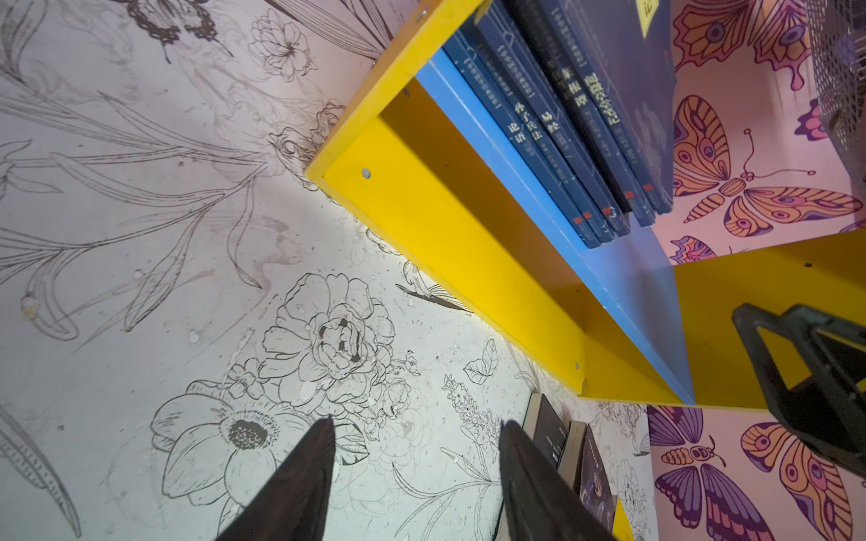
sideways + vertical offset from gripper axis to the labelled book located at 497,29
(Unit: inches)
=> Move 1.7 inches to the right and 4.6 inches up.
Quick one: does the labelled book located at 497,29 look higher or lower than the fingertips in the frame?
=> In the frame, the labelled book located at 497,29 appears higher than the fingertips.
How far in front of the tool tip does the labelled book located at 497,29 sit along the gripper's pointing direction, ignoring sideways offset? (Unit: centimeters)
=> Roughly 12.2 centimeters.
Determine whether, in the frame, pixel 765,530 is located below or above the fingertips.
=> Pixel 765,530 appears below the fingertips in the frame.
